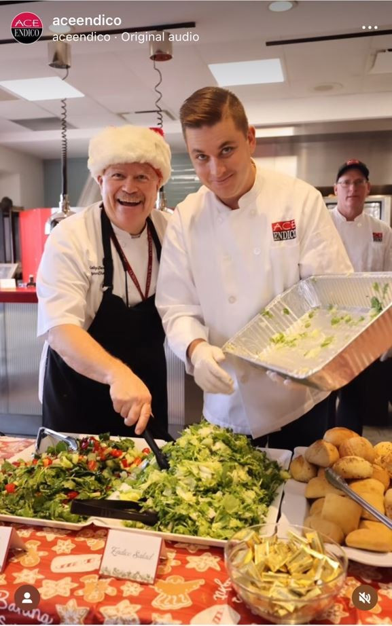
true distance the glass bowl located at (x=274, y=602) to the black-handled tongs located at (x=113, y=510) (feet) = 1.5
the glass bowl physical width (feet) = 0.7
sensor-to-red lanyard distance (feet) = 7.7
